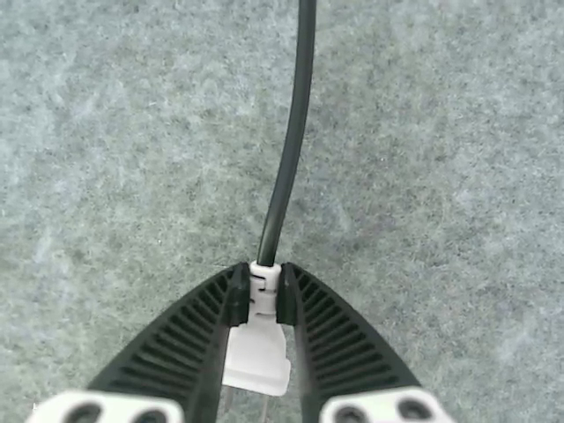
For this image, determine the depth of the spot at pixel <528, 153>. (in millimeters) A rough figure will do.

184 mm

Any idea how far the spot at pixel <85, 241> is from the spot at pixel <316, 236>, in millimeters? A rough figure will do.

98 mm

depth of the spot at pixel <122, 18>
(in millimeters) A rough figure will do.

181 mm

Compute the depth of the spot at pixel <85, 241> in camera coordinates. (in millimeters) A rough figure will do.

168 mm

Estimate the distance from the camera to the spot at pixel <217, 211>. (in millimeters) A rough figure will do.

172 mm

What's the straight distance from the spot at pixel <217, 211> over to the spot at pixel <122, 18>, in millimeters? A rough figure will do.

99 mm

